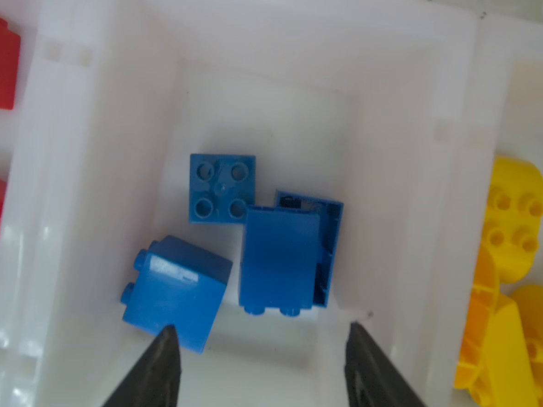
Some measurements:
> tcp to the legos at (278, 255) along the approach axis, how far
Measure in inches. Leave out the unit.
1.8
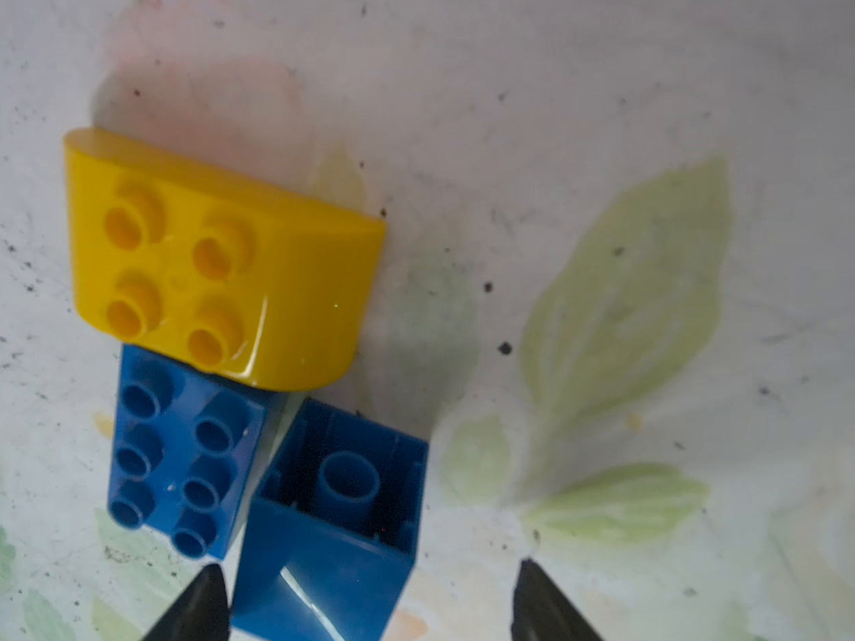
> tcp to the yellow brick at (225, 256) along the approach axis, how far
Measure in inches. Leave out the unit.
0.5
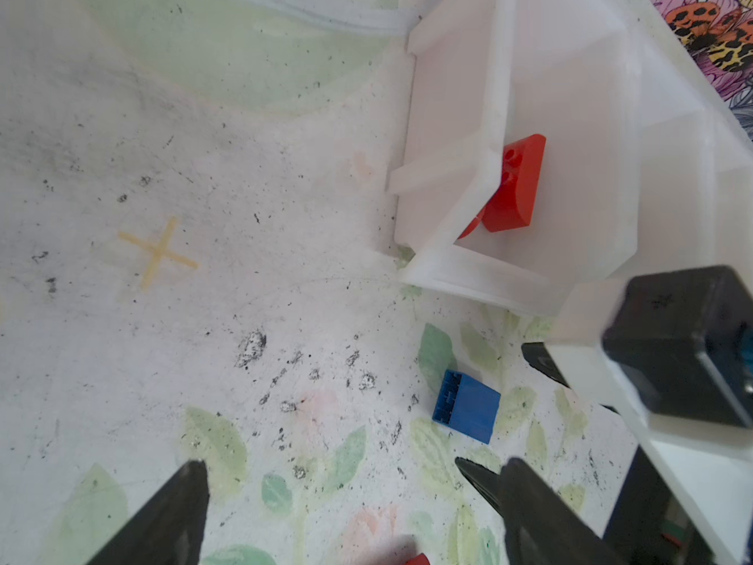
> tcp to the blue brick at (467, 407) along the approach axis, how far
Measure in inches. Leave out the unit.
4.3
